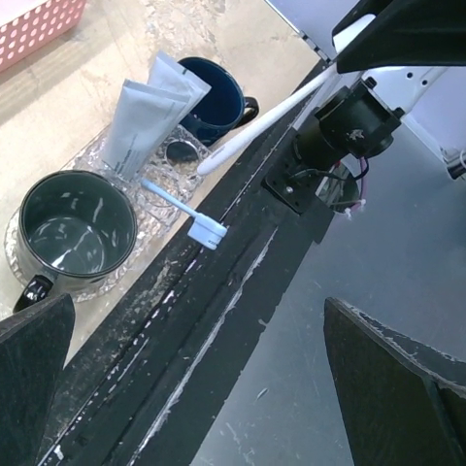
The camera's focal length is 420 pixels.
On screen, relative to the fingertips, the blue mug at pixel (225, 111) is higher.
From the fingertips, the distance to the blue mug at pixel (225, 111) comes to 38 centimeters.
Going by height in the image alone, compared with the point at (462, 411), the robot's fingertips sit higher.
